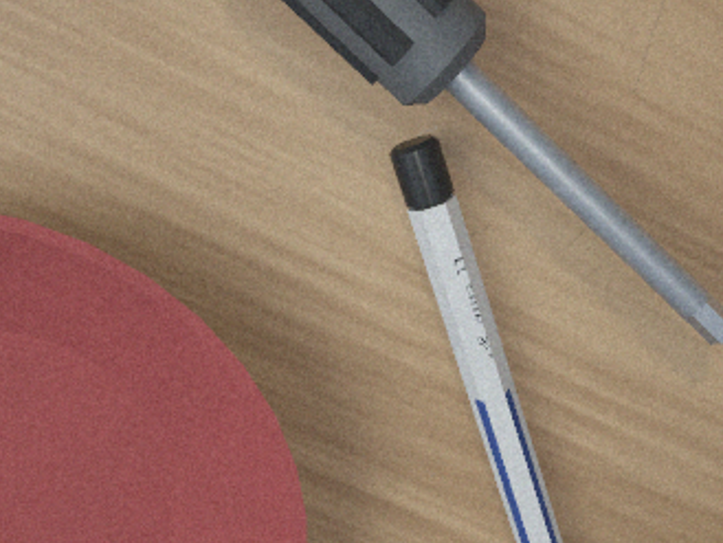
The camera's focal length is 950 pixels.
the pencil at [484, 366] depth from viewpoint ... 21 centimetres
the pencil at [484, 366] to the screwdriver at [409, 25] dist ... 8 centimetres
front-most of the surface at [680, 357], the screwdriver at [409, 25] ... the screwdriver at [409, 25]
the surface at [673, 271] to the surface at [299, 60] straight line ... 9 centimetres
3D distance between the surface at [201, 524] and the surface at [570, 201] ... 11 centimetres
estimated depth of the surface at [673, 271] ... 19 centimetres
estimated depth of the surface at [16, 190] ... 21 centimetres
